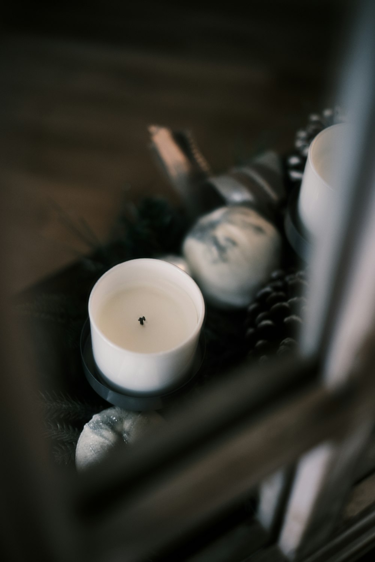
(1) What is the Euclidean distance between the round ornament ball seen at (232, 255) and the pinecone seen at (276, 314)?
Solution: Roughly 6.7 centimetres.
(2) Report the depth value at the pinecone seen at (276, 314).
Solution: The depth is 53.9 centimetres.
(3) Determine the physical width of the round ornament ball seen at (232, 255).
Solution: It's about 8.0 centimetres across.
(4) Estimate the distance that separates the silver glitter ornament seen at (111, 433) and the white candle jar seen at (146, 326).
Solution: It comes to 8.4 centimetres.
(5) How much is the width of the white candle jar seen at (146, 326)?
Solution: The white candle jar seen at (146, 326): about 7.6 centimetres.
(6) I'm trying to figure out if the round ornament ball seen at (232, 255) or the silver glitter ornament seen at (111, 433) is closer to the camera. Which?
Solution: The silver glitter ornament is closer.
